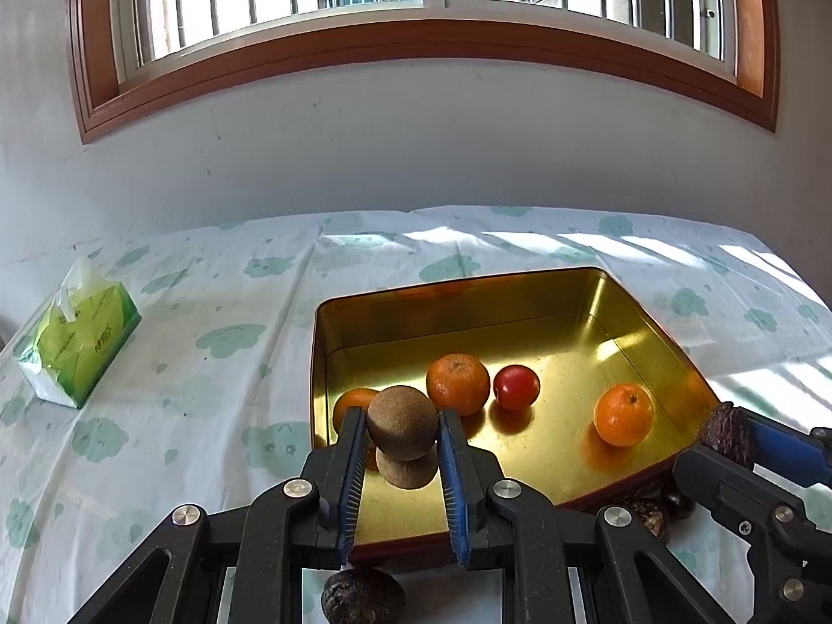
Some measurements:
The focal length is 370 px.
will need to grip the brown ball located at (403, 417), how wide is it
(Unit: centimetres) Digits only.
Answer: 2
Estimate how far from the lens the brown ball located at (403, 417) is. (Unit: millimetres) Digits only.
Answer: 110
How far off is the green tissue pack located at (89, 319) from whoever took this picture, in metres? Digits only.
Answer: 0.26
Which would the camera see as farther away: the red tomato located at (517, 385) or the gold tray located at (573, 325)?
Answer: gold tray
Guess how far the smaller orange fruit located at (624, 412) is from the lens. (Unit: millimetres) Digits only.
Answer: 190
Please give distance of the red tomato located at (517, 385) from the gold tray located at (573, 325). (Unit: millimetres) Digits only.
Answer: 113
